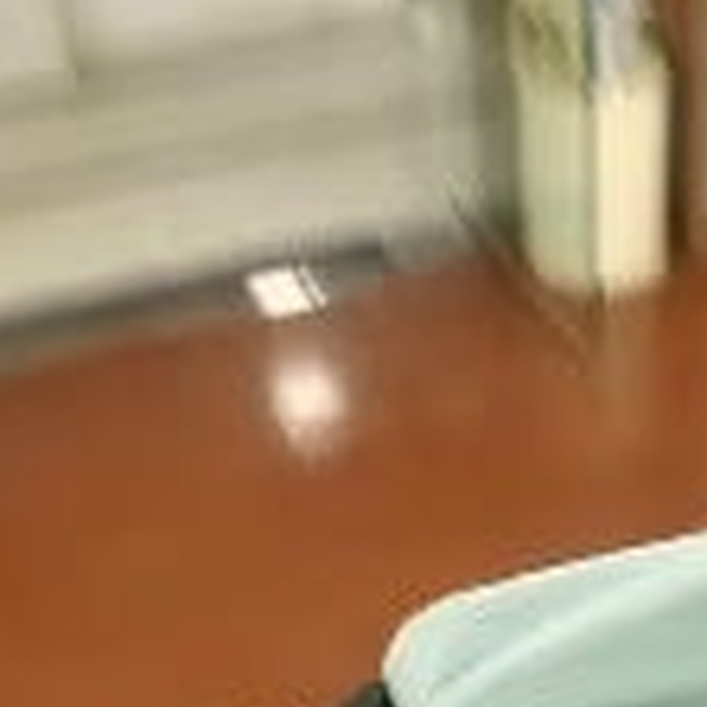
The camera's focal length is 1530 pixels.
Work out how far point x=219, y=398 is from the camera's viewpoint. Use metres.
approximately 3.718 m
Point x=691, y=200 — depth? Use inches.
approximately 163.4 in
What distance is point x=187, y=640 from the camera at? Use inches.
approximately 115.5 in
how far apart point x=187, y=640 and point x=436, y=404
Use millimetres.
approximately 956 mm
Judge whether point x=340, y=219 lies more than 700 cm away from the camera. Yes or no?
no
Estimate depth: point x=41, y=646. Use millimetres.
approximately 2959 mm
